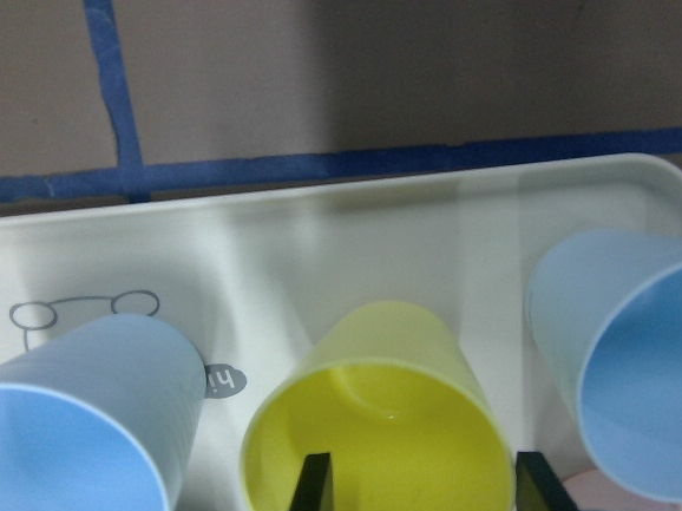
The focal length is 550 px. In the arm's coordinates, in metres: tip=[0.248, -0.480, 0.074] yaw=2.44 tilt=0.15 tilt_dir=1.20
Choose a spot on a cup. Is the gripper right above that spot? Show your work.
Cup: at (386, 398)
Going straight down, the gripper lands at: (404, 386)
Offset right in the image: about -0.008 m
Offset up in the image: about -0.005 m
Image right, in the arm's axes = (cos(yaw), sin(yaw)) = (cos(2.44), sin(2.44)) = (-0.764, 0.645)
Image up, in the arm's axes = (-sin(yaw), cos(yaw)) = (-0.645, -0.764)
Move = offset right * image right + offset up * image up = -0.008 * (-0.764, 0.645) + (-0.005) * (-0.645, -0.764) = (0.009, -0.001) m
Goal = tip + move = (0.248, -0.480) + (0.009, -0.001) = (0.257, -0.481) m
Length of the move = sqrt(0.009^2 + (-0.001)^2) = 0.009 m
Lined up (within 0.02 m)? 0.009 < 0.02, so yes
